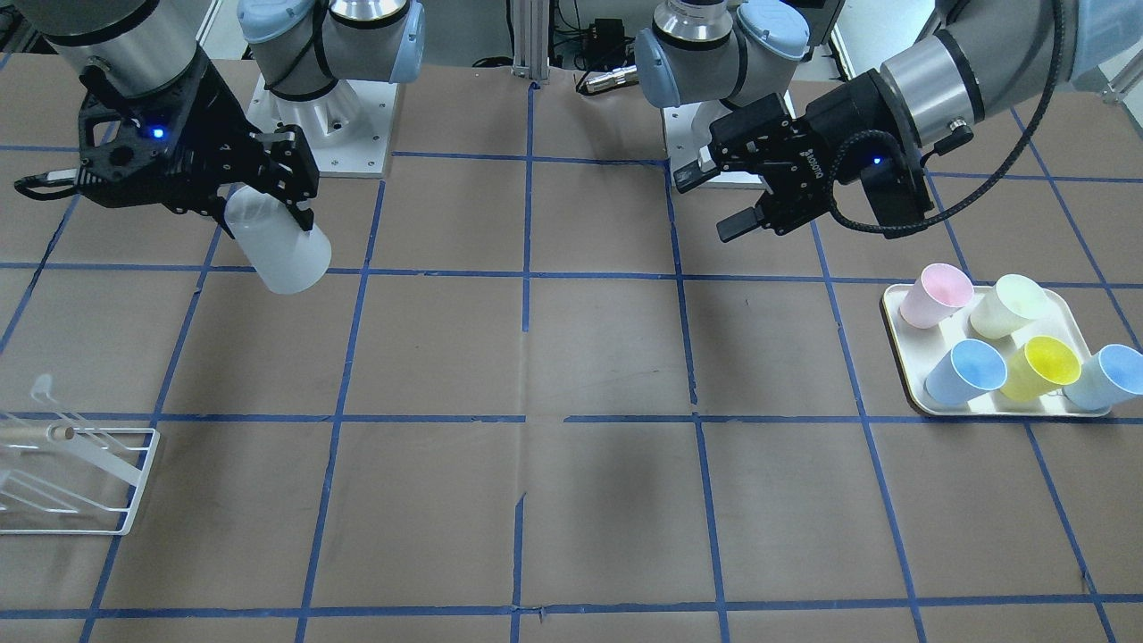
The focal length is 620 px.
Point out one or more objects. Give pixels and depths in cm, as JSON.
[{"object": "white wire cup rack", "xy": [128, 453], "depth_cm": 79.7}, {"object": "cream plastic tray", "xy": [946, 368], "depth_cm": 85.1}, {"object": "pink plastic cup", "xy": [941, 290], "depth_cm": 93.8}, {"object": "yellow plastic cup", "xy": [1045, 363], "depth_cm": 88.2}, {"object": "pale green plastic cup", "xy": [1014, 302], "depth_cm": 92.2}, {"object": "aluminium frame post", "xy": [529, 18], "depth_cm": 109.3}]
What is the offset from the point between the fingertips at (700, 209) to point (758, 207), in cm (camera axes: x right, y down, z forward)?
5.8, -0.5, 1.8
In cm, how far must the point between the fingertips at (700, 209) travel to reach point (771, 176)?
6.9
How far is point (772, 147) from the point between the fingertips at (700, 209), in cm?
8.7
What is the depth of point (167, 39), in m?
0.397
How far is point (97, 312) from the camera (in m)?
0.903
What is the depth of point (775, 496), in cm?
81.4
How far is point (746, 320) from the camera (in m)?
0.945
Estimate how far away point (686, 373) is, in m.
0.899
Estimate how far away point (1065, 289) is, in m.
0.998
